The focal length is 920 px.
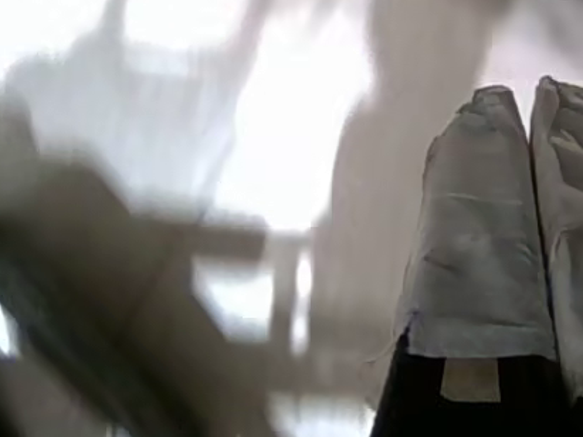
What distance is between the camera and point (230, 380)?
796mm

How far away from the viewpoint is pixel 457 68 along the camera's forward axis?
73.6 cm

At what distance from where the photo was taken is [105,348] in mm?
620

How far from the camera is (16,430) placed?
57.6cm

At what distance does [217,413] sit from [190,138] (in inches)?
9.22

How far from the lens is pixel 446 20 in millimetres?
731

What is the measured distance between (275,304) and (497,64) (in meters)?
0.272

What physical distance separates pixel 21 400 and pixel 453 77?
1.305 ft

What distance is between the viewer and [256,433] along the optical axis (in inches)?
31.71

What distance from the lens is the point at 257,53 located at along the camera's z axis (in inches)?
29.37

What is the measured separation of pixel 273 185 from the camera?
2.508 ft

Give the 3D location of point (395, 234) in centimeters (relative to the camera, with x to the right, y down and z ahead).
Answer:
(8.7, 1.3, 76.0)

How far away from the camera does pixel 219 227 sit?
773 mm

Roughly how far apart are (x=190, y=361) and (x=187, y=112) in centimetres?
20.7

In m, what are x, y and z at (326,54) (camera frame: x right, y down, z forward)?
(0.030, -0.134, 0.742)

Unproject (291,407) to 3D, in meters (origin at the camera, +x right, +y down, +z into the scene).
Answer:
(0.003, 0.159, 0.798)

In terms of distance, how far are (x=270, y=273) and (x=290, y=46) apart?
0.189 m
